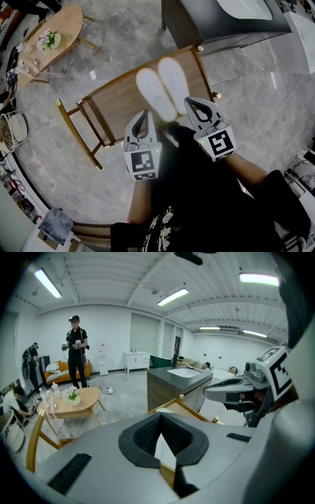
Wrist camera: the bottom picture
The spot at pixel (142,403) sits 1.36 metres from the camera.
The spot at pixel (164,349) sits 4.13 metres from the camera.
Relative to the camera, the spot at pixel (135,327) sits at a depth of 2.77 metres.
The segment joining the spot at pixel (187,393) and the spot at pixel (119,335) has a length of 3.13 metres.
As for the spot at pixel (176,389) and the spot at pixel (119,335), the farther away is the spot at pixel (119,335).
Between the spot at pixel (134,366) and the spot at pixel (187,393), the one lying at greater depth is the spot at pixel (134,366).
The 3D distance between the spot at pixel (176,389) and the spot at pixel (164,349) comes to 3.99 metres.
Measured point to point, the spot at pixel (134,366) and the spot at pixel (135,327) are 1.72 metres apart.
